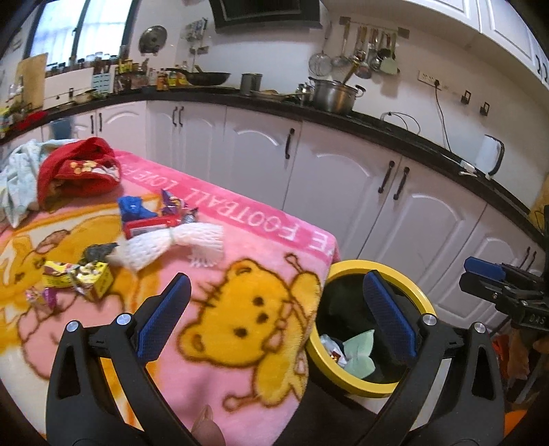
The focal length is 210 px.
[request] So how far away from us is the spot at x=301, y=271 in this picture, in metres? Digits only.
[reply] 0.286
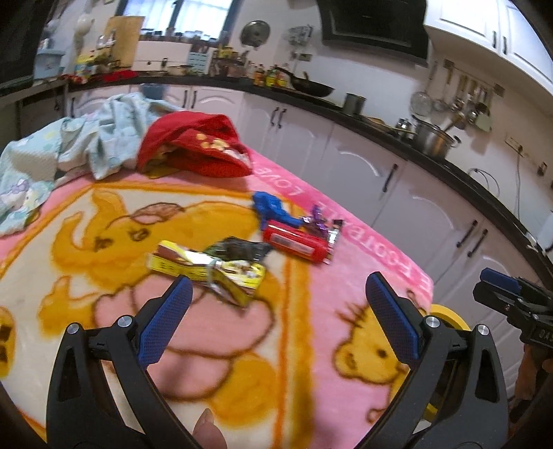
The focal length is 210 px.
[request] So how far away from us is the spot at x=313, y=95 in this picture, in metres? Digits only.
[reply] 1.239
